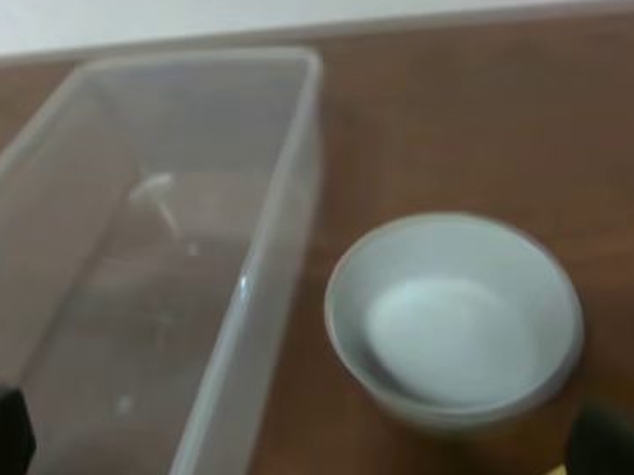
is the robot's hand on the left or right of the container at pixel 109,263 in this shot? right
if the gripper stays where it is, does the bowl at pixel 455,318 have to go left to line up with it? yes
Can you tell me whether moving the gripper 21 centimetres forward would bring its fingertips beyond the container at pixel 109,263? no
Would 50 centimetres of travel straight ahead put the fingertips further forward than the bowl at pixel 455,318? yes
